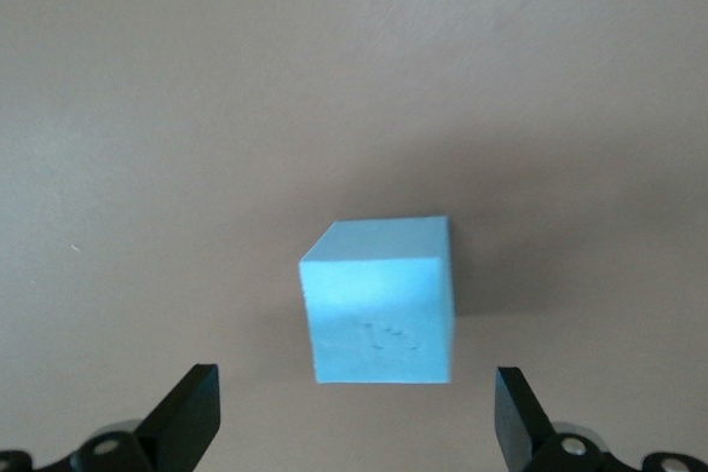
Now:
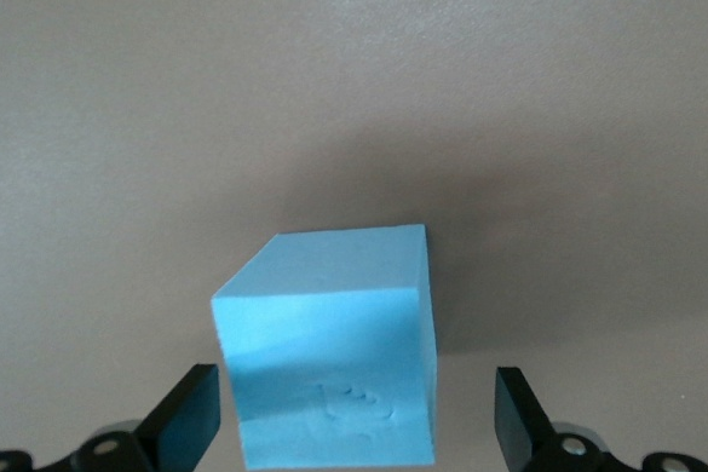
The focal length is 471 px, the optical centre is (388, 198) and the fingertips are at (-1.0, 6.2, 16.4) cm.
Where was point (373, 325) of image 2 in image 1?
[409, 283]
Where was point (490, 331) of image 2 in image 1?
[498, 298]
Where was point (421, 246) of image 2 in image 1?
[445, 231]
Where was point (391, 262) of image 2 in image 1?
[421, 240]
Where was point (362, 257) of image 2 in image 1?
[400, 237]
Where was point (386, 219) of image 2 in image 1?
[418, 212]
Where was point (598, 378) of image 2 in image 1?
[583, 340]
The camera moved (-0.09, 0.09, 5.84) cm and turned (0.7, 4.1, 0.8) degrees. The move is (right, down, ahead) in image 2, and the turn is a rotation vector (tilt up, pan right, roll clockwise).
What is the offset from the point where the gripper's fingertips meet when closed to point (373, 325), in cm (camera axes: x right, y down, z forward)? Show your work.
Same point in image 1: (409, 283)
Lens distortion: small
With the camera's turn undone = (409, 283) rotated by (-0.7, -4.1, -0.8) degrees = (377, 289)
Parallax in y = 289 − 325 = -36 px
Pixels from centre = 289 − 198 = 91 px
Depth = (focal length × move down − pixels from centre × move ahead) / parallax = (471 × 0.09 − 91 × 5.84) / (-36) = (42.39 − 531.44) / (-36) = -489.05 / (-36) = 13.6 cm
Right of the camera = (x − centre x) × depth / focal length = (373 − 388) × 13.6 / 471 = -0.4 cm
Down from the camera = (y − centre y) × depth / focal length = (325 − 198) × 13.6 / 471 = 3.7 cm
From the fingertips = (right, down, depth) − fingertips = (-0.4, 3.7, 13.6) − (-1.0, 6.2, 16.4) = (0.6, -2.5, -2.8) cm
Between the fingers? no
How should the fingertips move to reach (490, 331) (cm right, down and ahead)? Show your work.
Same point in image 1: (498, 298)
Lens distortion: small
With the camera's turn undone = (498, 298) rotated by (-0.7, -4.1, -0.8) degrees = (465, 301)
Parallax in y = 301 − 331 = -30 px
Pixels from centre = 301 − 198 = 103 px
Depth = (focal length × move down − pixels from centre × move ahead) / parallax = (471 × 0.09 − 103 × 5.84) / (-30) = (42.39 − 601.52) / (-30) = -559.13 / (-30) = 18.6 cm
Right of the camera = (x − centre x) × depth / focal length = (490 − 388) × 18.6 / 471 = 4.0 cm
Down from the camera = (y − centre y) × depth / focal length = (331 − 198) × 18.6 / 471 = 5.3 cm
From the fingertips = (right, down, depth) − fingertips = (4.0, 5.3, 18.6) − (-1.0, 6.2, 16.4) = (5.0, -0.9, 2.2) cm
Between the fingers? no
